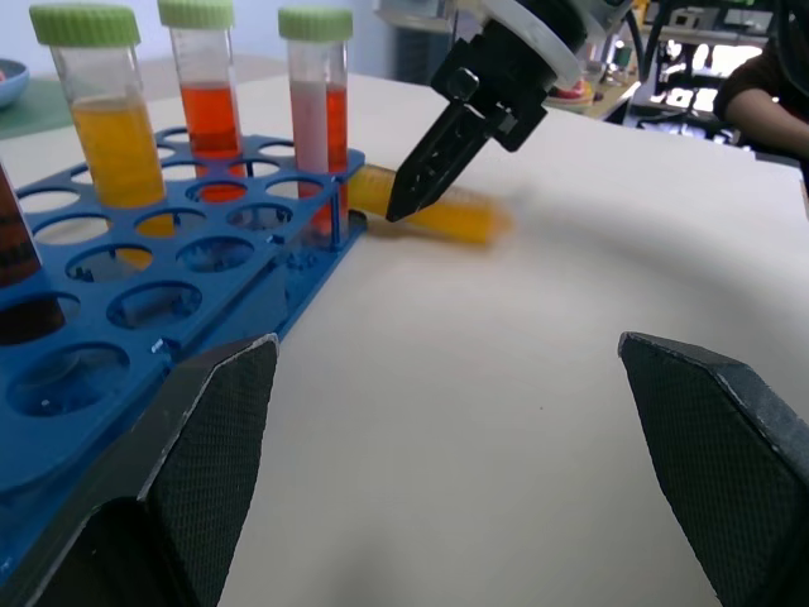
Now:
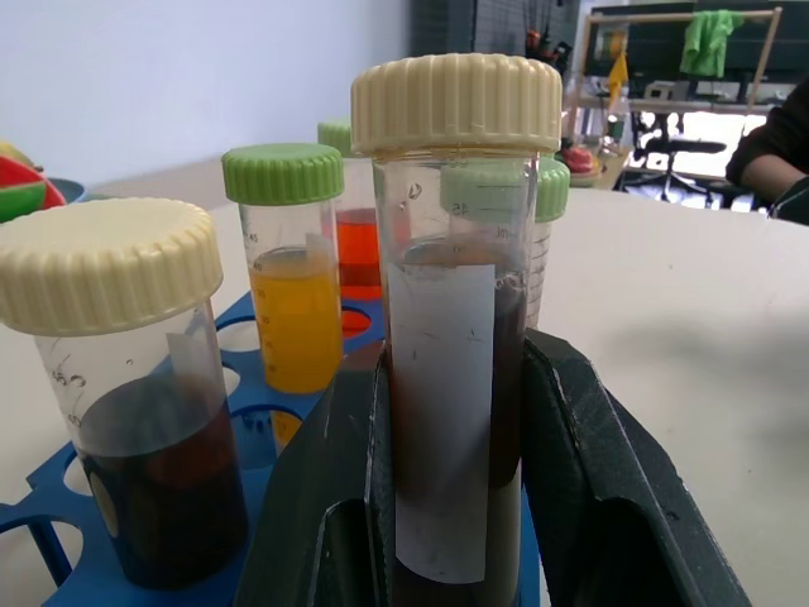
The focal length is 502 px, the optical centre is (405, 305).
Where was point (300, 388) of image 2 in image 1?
[125, 203]
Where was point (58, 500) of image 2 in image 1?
out of view
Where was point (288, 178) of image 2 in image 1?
[86, 25]
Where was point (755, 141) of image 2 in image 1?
[743, 73]
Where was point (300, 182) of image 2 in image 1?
[97, 29]
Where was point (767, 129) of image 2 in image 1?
[758, 61]
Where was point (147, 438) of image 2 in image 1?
out of view
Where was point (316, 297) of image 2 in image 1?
[130, 130]
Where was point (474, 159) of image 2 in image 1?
out of view
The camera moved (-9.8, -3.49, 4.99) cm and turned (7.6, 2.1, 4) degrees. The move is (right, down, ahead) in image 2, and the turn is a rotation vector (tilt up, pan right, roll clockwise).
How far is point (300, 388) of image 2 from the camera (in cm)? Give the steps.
Same point in image 1: (125, 203)
Lens distortion: small
Corrected for the turn = (125, 203) rotated by (-7.6, -2.1, -4) degrees = (101, 290)
Parallax in x = 101 - 300 = -199 px
Pixels from centre = 101 - 405 = -304 px
Depth = (focal length * move right - pixels from centre * move ahead) / parallax = (502 * (-9.8) - (-304) * 4.99) / (-199) = (-4919.6 - (-1516.96)) / (-199) = -3402.64 / (-199) = 17.1 cm
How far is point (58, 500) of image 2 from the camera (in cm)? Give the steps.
Same point in image 1: out of view, so can't triangulate
Depth by eye: about 12.0 cm
